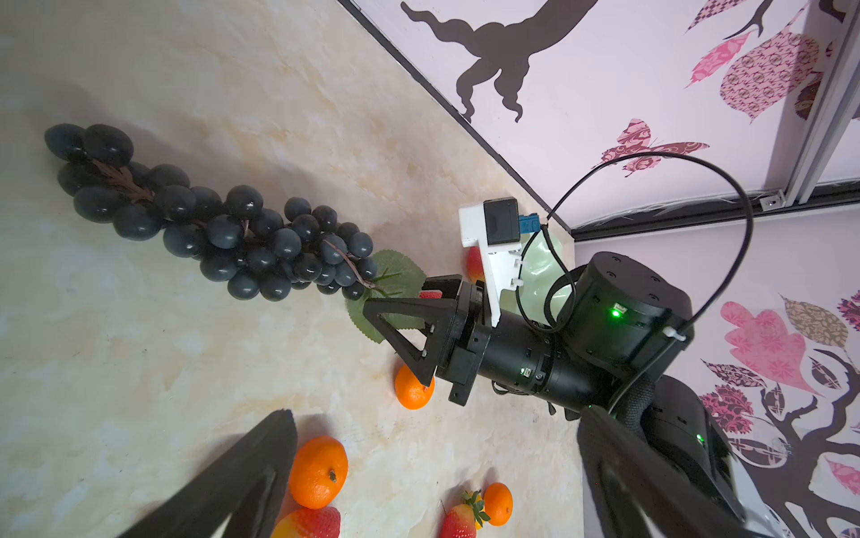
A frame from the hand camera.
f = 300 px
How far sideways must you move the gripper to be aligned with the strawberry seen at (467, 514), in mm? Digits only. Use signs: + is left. -39
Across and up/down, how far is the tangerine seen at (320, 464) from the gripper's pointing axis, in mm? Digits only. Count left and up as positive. (81, -137)
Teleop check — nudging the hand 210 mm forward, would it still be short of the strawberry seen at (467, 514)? No
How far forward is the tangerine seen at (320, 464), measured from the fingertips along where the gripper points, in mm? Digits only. 71
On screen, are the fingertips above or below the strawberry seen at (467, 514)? Above
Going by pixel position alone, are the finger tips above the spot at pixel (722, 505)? Yes
